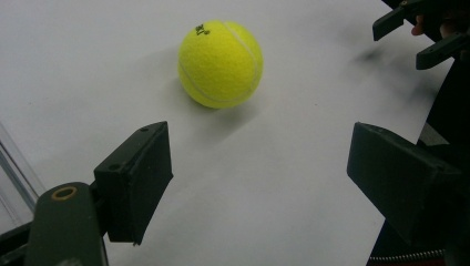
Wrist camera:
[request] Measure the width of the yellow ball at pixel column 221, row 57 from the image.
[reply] 6.0 centimeters
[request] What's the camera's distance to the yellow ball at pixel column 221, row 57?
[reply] 15.8 centimeters
